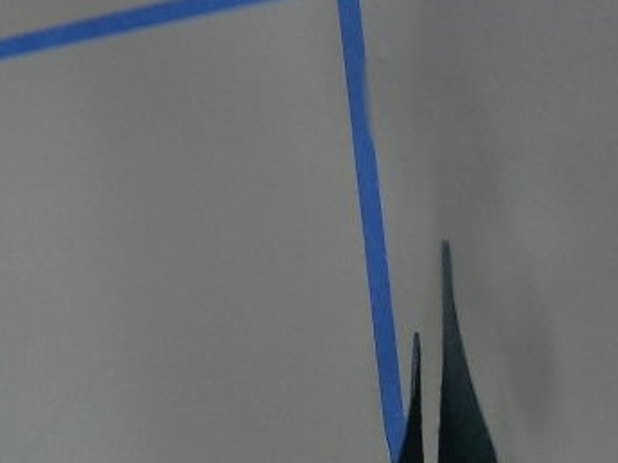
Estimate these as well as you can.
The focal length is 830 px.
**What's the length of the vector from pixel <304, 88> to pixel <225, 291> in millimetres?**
Approx. 102 mm.

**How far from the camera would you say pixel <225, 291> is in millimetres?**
Approx. 393 mm.

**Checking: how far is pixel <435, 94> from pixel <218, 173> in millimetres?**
Approx. 109 mm.

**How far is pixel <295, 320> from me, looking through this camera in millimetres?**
Approx. 379 mm.

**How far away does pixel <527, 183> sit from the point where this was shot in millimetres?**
Approx. 331 mm.

